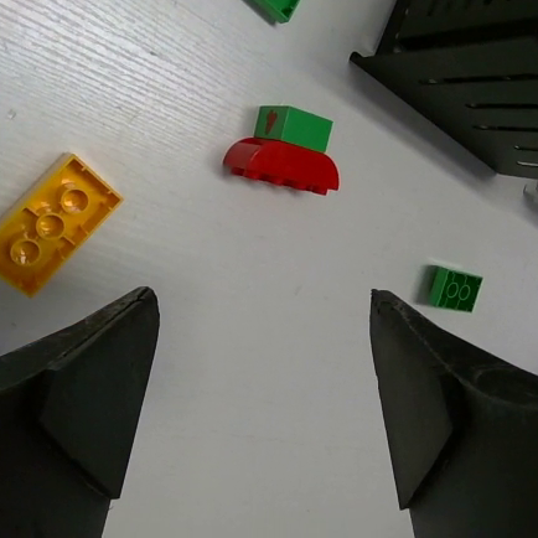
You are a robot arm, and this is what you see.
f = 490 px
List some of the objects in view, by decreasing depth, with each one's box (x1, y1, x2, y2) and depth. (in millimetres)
- green toy brick: [429, 267, 482, 312]; 393 mm
- green toy brick: [254, 107, 333, 152]; 267 mm
- red curved toy brick: [223, 138, 340, 195]; 267 mm

